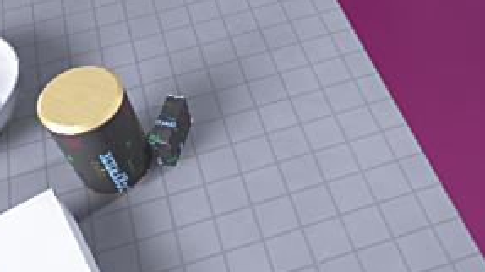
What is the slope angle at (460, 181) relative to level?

0°

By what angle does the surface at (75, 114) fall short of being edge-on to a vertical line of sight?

90°

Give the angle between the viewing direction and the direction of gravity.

36°

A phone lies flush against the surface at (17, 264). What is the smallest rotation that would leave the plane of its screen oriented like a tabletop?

0°

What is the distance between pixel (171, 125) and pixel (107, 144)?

3 inches

